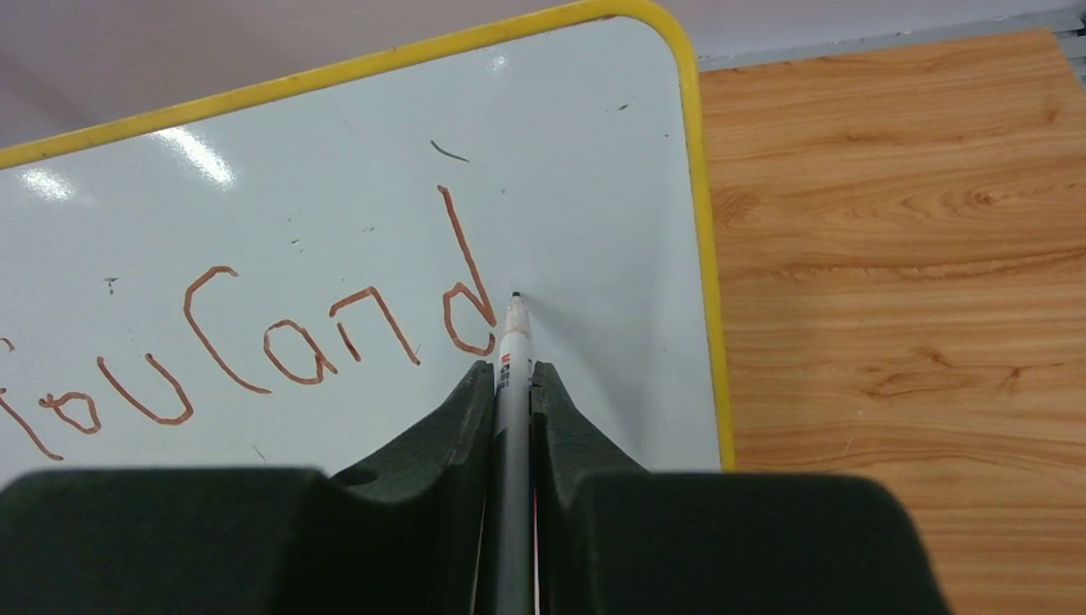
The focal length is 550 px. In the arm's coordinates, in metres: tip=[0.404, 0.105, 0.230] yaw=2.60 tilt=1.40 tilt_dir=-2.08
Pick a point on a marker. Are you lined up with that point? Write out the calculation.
Marker: pixel (507, 579)
Spot straight below the gripper: (600, 511)
Gap right in the picture: about 0.010 m (measured parallel to the ground, though from here the point appears left of the landing spot)
Gap up in the picture: about -0.052 m
Picture right, in the arm's axes = (cos(yaw), sin(yaw)) = (cos(2.60), sin(2.60)) = (-0.857, 0.516)
Picture up, in the arm's axes = (-sin(yaw), cos(yaw)) = (-0.516, -0.857)
Move = gap right * picture right + gap up * picture up = 0.010 * (-0.857, 0.516) + (-0.052) * (-0.516, -0.857) = (0.018, 0.050) m
Target = tip + move = (0.404, 0.105) + (0.018, 0.050) = (0.422, 0.155) m
Length of the move = sqrt(0.018^2 + 0.050^2) = 0.053 m
Lined up (within 0.02 m)? 0.053 >= 0.02, so no
